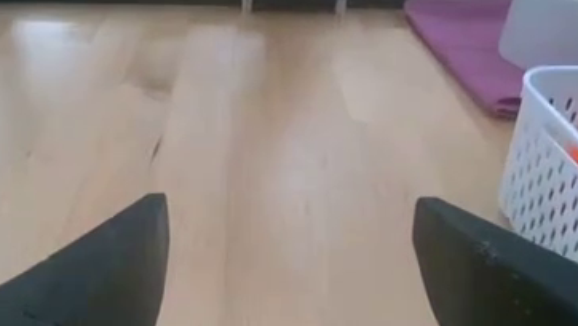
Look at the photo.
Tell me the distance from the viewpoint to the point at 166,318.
~25 cm.
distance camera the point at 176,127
~38 cm.
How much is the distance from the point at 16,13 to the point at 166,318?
~45 cm.
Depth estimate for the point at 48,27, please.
~51 cm.
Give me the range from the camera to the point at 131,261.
~8 cm.
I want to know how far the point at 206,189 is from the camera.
~33 cm.
